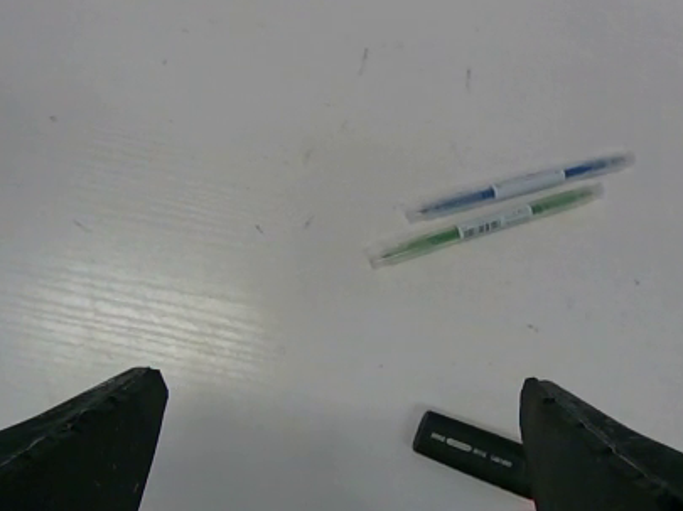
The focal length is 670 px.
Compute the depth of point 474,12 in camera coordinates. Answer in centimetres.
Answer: It's 41.4 centimeters away.
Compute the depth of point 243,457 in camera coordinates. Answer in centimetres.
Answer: It's 33.7 centimeters away.
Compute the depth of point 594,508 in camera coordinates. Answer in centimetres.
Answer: It's 9.7 centimeters away.
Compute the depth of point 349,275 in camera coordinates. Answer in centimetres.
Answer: It's 36.7 centimeters away.
